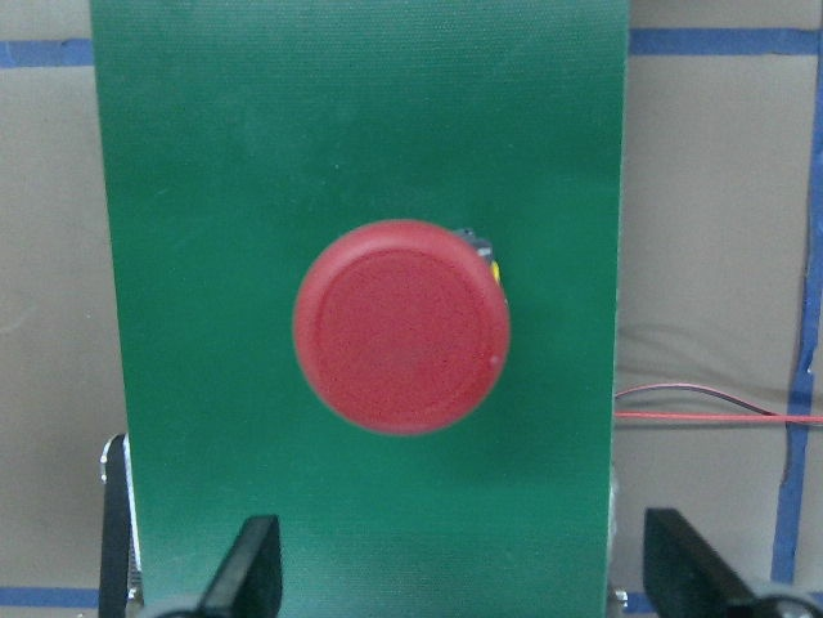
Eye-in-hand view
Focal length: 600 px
The TCP must translate sideways to align with the red button, by 1.4 centimeters left.
The up/down offset of the red button from the tool axis, in the gripper frame, is 6.0 centimeters up.
